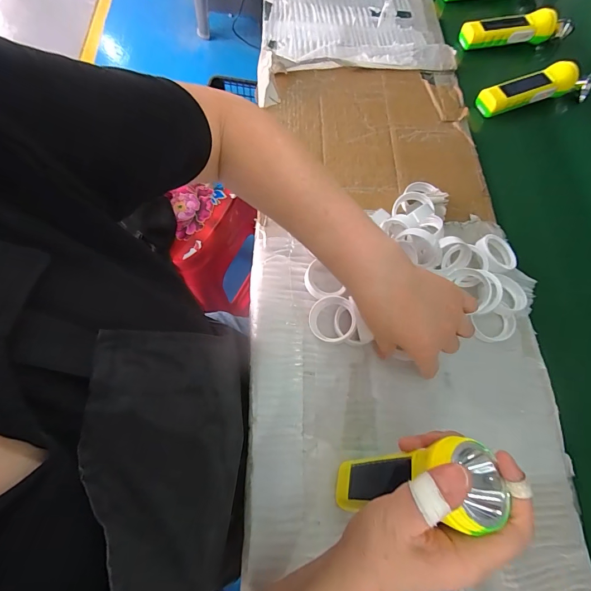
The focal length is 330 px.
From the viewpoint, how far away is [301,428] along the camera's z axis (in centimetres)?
34.9

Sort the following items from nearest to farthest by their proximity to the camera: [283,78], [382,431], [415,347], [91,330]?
[91,330] < [415,347] < [382,431] < [283,78]

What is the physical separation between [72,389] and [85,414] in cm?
1.4

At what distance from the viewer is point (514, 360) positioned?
37.1cm

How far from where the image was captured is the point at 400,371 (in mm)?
372

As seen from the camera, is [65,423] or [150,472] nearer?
[65,423]

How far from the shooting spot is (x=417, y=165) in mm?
463

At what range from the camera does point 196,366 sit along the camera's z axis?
0.24 metres

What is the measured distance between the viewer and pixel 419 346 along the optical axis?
0.28m

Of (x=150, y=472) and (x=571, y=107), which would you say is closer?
(x=150, y=472)

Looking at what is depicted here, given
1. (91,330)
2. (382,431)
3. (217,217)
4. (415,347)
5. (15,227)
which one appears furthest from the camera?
(217,217)

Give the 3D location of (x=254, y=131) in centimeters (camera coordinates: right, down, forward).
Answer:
(-3.3, -13.6, 26.5)

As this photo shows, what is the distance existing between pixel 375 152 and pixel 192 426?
0.43m

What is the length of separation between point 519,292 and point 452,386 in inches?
5.50

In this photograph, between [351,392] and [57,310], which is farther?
[351,392]

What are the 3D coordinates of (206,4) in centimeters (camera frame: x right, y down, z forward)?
(-35.0, -115.0, 124.8)

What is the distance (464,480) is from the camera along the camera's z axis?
181 millimetres

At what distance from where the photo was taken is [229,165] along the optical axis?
0.28 metres

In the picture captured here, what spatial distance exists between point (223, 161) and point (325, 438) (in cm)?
29.0

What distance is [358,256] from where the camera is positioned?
257 millimetres

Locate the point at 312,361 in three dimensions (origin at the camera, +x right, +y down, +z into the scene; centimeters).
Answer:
(2.0, 7.4, 37.2)

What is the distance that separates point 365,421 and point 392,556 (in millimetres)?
155

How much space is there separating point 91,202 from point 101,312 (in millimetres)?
64
